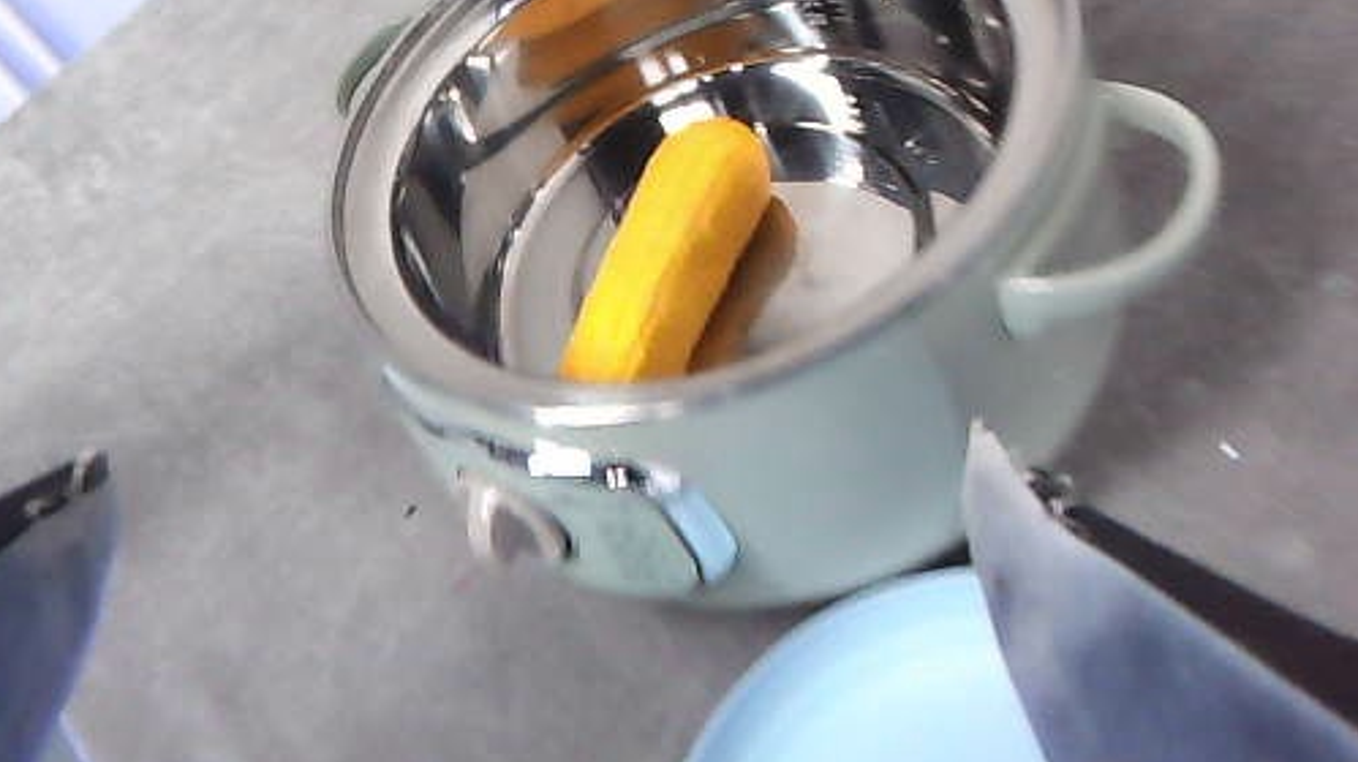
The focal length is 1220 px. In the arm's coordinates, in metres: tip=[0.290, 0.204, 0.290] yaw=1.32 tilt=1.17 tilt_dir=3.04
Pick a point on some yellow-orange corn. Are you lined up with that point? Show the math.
Yellow-orange corn: at (673, 254)
Going straight down, the gripper lands: below the picture
Gap right in the picture ≈ -0.020 m
Gap up in the picture ≈ 0.212 m
Picture right, in the arm's axes = (cos(yaw), sin(yaw)) = (cos(1.32), sin(1.32)) = (0.248, 0.969)
Picture up, in the arm's axes = (-sin(yaw), cos(yaw)) = (-0.969, 0.248)
Move = gap right · picture right + gap up · picture up = -0.020 · (0.248, 0.969) + 0.212 · (-0.969, 0.248) = (-0.210, 0.033) m
Goal = tip + move = (0.290, 0.204) + (-0.210, 0.033) = (0.080, 0.237) m
Length of the move = √((-0.210)² + 0.033²) = 0.213 m
Lined up (within 0.02 m)? 0.213 ≥ 0.02, so no
